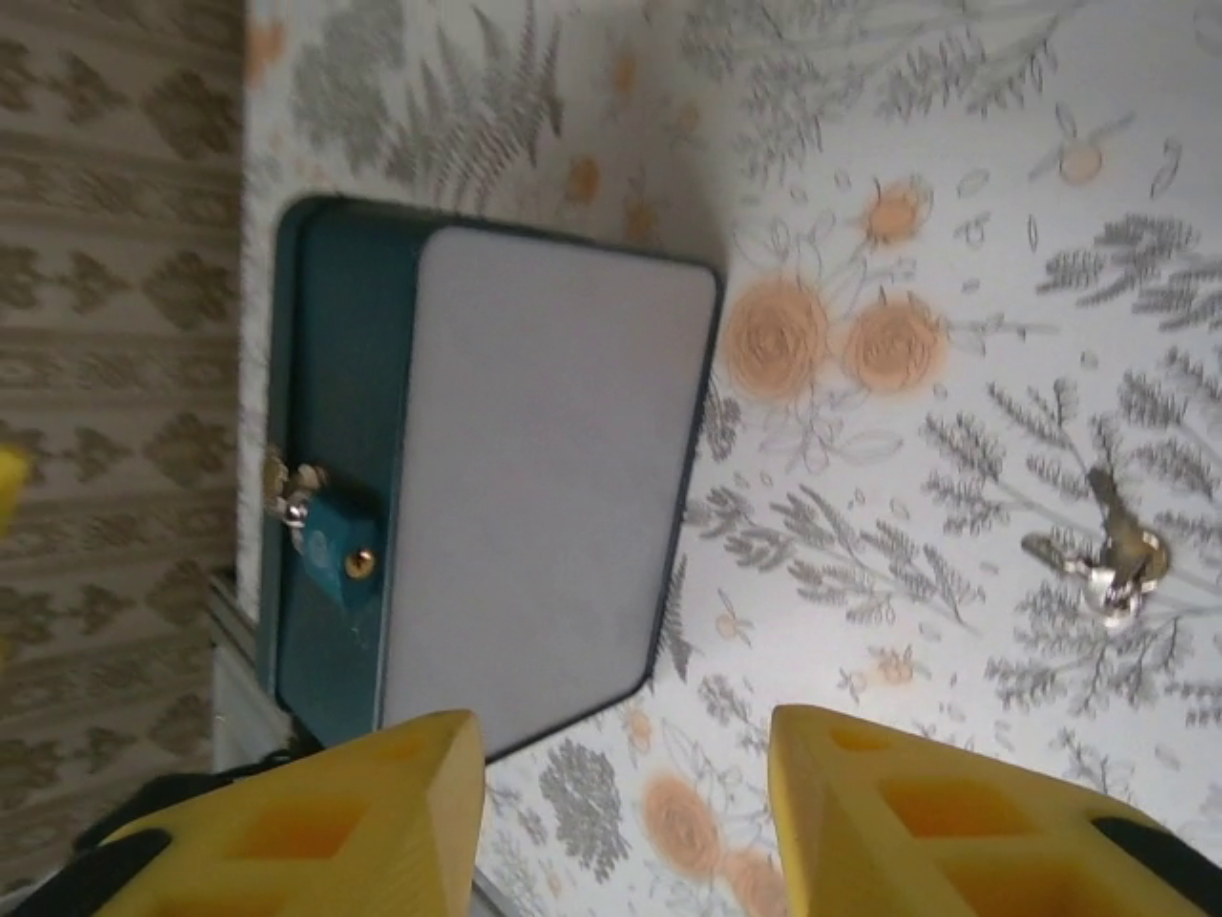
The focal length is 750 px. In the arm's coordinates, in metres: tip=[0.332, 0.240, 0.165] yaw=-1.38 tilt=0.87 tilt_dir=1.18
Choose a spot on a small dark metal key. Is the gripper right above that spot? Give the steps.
Small dark metal key: pixel (1110, 566)
Where the gripper would land: (1015, 575)
Error right in the image: about 0.022 m
Error up in the image: about 0.005 m
Image right, in the arm's axes = (cos(yaw), sin(yaw)) = (cos(-1.38), sin(-1.38)) = (0.190, -0.982)
Image up, in the arm's axes = (-sin(yaw), cos(yaw)) = (0.982, 0.190)
Move = error right * image right + error up * image up = 0.022 * (0.190, -0.982) + 0.005 * (0.982, 0.190) = (0.009, -0.021) m
Goal = tip + move = (0.332, 0.240) + (0.009, -0.021) = (0.341, 0.219) m
Length of the move = sqrt(0.009^2 + (-0.021)^2) = 0.023 m
Lined up (within 0.02 m)? 0.023 >= 0.02, so no
